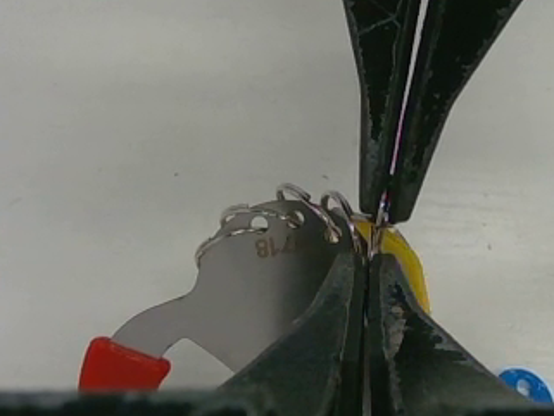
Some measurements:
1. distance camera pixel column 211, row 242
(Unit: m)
0.164
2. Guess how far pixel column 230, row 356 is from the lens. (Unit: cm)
16.4
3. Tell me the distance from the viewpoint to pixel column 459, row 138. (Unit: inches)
10.8
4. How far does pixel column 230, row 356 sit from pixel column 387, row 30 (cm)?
8.6
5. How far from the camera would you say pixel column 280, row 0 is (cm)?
33.3
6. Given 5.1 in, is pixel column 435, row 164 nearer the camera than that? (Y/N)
N
